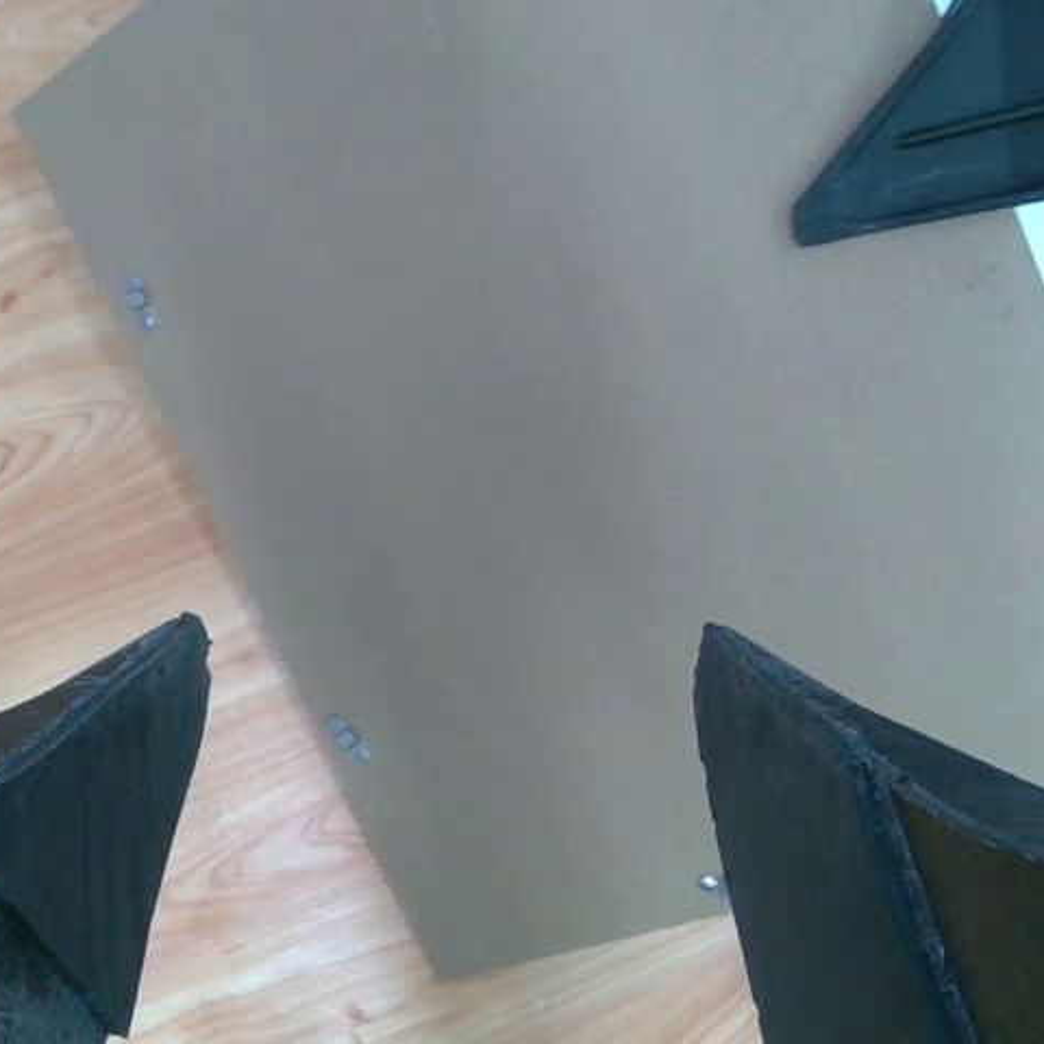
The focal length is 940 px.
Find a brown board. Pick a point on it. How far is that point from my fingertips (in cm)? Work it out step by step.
Where the fingertips would meet: at (447, 641), depth: about 14.9 cm
Brown board: at (577, 423), depth: about 32.8 cm
Ahead = object depth - fingertip depth = 32.8 - 14.9 = 17.9 cm
Right of the fingertips: about 4.3 cm
Down from the fingertips: about -5.5 cm
Distance = sqrt(ahead^2 + right^2 + down^2) = sqrt(17.9^2 + 4.3^2 + (-5.5)^2) = 19.2 cm
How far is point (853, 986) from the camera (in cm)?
9.0
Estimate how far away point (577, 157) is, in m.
0.304
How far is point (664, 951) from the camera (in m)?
0.418
